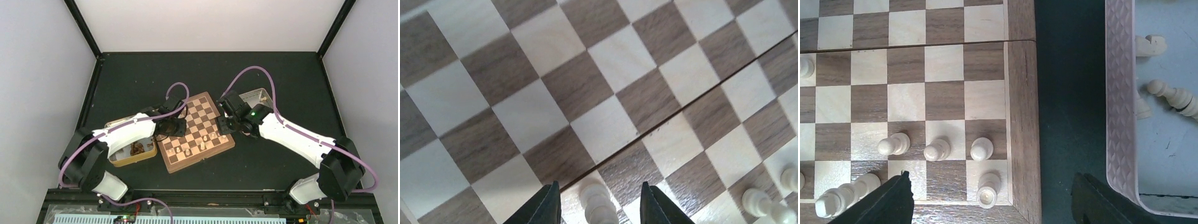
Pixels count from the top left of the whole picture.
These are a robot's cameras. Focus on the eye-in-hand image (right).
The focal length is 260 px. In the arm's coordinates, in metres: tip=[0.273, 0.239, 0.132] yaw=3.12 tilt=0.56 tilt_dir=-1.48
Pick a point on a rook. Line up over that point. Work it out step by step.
Rook: pixel (989, 188)
Going straight down, the gripper lands at: (1000, 156)
Error right in the image ≈ -0.006 m
Error up in the image ≈ -0.016 m
Image right, in the arm's axes = (cos(yaw), sin(yaw)) = (cos(3.12), sin(3.12)) = (-1.000, 0.022)
Image up, in the arm's axes = (-sin(yaw), cos(yaw)) = (-0.022, -1.000)
Move = error right × image right + error up × image up = -0.006 × (-1.000, 0.022) + (-0.016) × (-0.022, -1.000) = (0.006, 0.016) m
New position = tip + move = (0.273, 0.239) + (0.006, 0.016) = (0.279, 0.255) m
Distance to move = √(0.006² + 0.016²) = 0.017 m
Lined up already (within 0.02 m)? 0.017 < 0.02, so yes
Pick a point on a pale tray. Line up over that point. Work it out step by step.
Pale tray: pixel (1120, 90)
Going straight down, the gripper lands at: (1000, 156)
Error right in the image ≈ 0.084 m
Error up in the image ≈ 0.047 m
Image right, in the arm's axes = (cos(yaw), sin(yaw)) = (cos(3.12), sin(3.12)) = (-1.000, 0.022)
Image up, in the arm's axes = (-sin(yaw), cos(yaw)) = (-0.022, -1.000)
Move = error right × image right + error up × image up = 0.084 × (-1.000, 0.022) + 0.047 × (-0.022, -1.000) = (-0.085, -0.045) m
New position = tip + move = (0.273, 0.239) + (-0.085, -0.045) = (0.188, 0.194) m
Distance to move = √((-0.085)² + (-0.045)²) = 0.096 m
Lined up already (within 0.02 m)? 0.096 ≥ 0.02, so no
